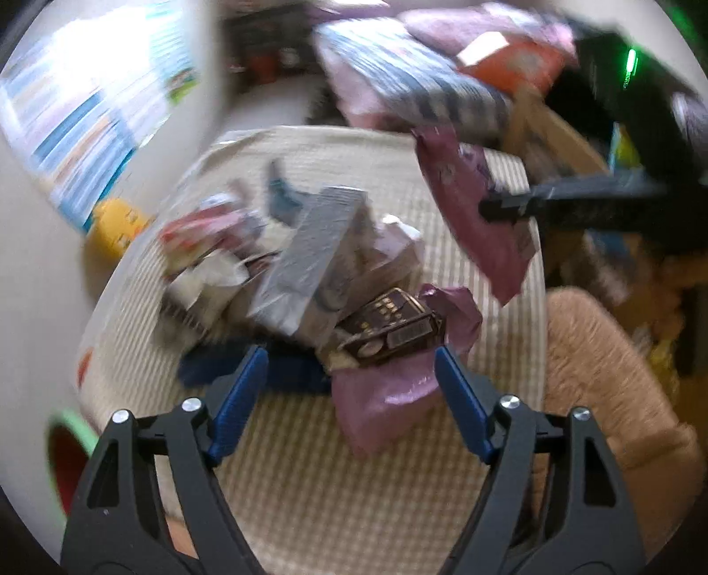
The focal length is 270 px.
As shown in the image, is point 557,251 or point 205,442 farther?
point 557,251

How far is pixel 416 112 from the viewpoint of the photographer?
37.6 cm

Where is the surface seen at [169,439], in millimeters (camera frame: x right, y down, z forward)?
(-50, 44, 53)

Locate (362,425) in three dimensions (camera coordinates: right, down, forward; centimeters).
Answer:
(0.6, 9.7, 16.0)

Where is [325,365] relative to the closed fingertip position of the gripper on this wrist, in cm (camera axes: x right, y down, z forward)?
(-1.8, 2.4, 4.7)

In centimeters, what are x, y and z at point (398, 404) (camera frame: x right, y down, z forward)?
(2.9, 8.0, 15.9)

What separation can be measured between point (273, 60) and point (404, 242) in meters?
2.405

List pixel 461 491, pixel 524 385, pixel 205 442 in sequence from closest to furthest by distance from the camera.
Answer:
pixel 205 442 < pixel 461 491 < pixel 524 385

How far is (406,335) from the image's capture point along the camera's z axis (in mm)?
182

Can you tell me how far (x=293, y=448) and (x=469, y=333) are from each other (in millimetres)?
161

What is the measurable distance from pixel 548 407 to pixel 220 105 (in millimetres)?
2018

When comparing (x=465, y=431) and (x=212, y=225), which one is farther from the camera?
(x=212, y=225)

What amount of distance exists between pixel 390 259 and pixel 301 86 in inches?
82.02

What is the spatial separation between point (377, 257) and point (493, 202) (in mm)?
98

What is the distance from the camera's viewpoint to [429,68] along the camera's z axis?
465mm

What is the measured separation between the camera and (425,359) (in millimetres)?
178

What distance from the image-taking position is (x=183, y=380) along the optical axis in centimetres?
16.4

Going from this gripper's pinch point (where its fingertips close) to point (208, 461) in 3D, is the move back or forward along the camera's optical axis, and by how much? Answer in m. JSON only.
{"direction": "back", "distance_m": 0.077}

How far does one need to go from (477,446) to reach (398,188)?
0.964 feet

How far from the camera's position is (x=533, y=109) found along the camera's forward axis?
314 mm

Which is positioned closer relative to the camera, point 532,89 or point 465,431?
point 465,431

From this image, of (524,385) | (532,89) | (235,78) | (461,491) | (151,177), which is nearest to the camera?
(461,491)

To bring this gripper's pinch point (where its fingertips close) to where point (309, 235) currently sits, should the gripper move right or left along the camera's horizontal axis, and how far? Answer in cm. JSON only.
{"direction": "left", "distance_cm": 2.8}

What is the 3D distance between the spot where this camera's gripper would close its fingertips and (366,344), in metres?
0.049

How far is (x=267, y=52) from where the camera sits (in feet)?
5.263

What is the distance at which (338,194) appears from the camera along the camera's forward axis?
0.187 m

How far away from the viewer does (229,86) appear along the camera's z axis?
1.529m
